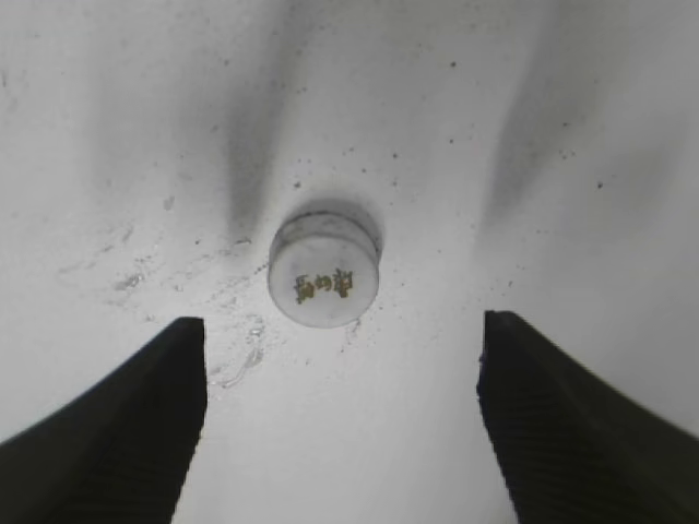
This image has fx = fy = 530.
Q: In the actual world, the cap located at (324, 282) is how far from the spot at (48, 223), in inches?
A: roughly 2.8 in
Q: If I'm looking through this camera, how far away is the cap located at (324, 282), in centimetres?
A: 13.4 cm.
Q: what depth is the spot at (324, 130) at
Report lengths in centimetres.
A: About 12.8 cm from the camera.
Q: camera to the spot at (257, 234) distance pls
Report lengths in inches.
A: It's 5.5 in away.
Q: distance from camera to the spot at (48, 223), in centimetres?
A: Depth: 13.8 cm.
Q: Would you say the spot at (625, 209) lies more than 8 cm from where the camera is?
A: Yes
